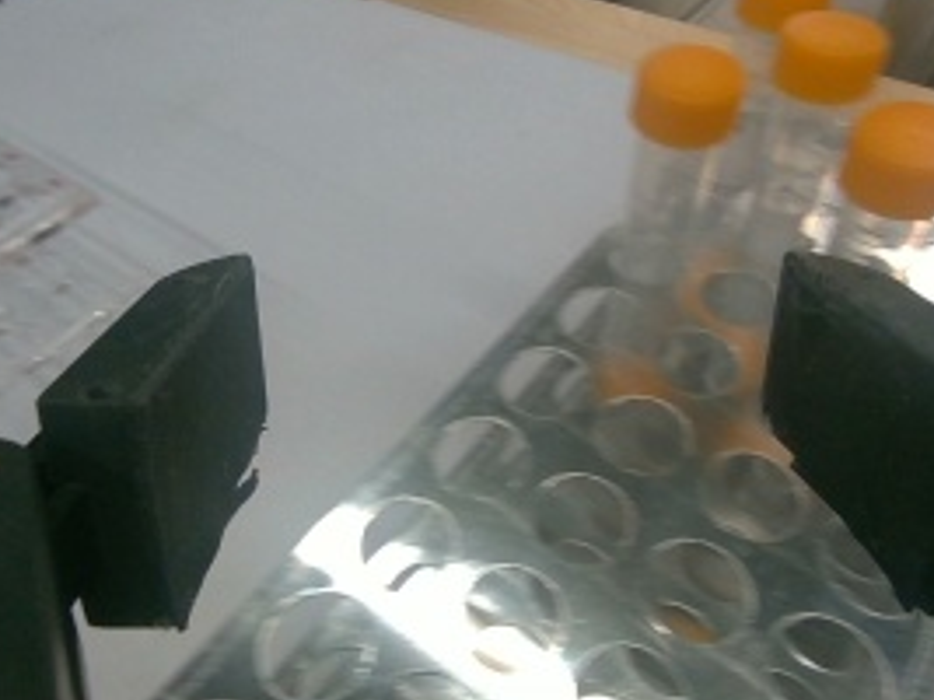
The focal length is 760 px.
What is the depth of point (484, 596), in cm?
13.5
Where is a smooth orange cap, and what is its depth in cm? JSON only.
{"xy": [690, 75], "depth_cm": 14.5}
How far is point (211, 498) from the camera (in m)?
0.085
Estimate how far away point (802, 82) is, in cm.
15.4
